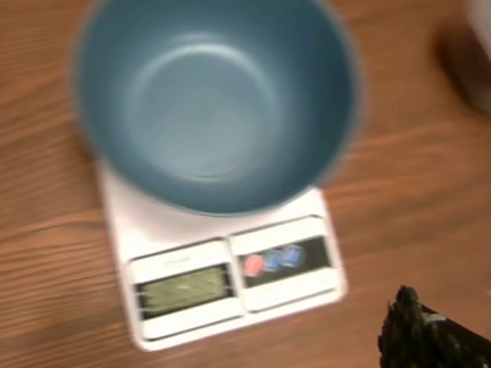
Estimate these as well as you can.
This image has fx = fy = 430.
Question: Tell me how far into the scene the display at (181,291) sits, measured from the camera.
Answer: 0.292 m

Question: how far left-right is the display at (181,291) relative to the hand
Answer: left 0.004 m

Question: gripper pushed 0.38 m where it points... still short of the blue bowl at (217,72)? (Y/N)
Answer: N

